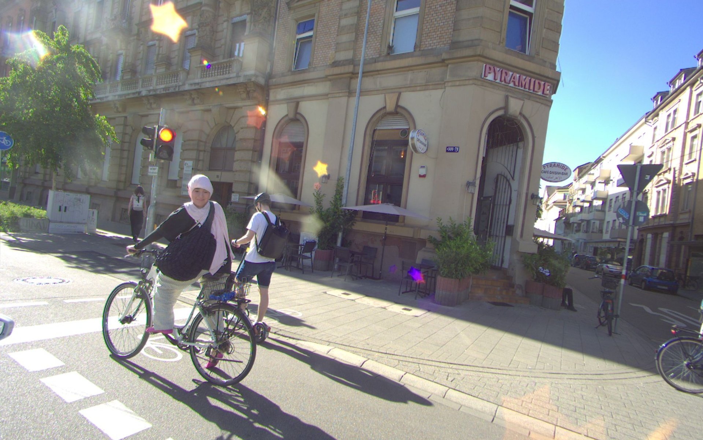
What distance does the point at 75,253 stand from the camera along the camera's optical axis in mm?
9367

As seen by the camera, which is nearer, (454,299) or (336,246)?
(454,299)

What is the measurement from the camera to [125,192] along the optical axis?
760 inches

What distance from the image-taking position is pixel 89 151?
48.2ft

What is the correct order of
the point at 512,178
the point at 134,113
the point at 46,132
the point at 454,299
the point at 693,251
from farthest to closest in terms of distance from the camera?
the point at 693,251 → the point at 134,113 → the point at 46,132 → the point at 512,178 → the point at 454,299

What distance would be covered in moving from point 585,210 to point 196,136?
64.4 meters

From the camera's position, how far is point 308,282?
9082mm

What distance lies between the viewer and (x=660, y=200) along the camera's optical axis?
31.0m

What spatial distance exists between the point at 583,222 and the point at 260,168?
194ft

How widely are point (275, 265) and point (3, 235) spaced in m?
11.1

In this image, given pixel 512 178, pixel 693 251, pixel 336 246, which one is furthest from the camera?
pixel 693 251

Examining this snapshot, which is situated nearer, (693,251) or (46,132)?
(46,132)

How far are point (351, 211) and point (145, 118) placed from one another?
13.8m

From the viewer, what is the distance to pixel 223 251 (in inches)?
129

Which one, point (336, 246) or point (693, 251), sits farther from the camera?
point (693, 251)

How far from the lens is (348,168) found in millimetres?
11230

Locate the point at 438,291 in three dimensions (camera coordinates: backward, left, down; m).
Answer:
(-9.70, -2.29, 1.59)

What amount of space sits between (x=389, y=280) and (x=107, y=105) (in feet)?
63.7

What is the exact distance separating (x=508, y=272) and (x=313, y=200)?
6.61 metres

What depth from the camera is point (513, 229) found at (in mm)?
10449

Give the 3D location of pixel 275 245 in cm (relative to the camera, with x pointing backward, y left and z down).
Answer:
(-466, 101, 19)

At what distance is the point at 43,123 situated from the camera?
12882mm

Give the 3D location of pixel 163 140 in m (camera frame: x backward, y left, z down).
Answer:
(-8.29, 4.34, -1.96)
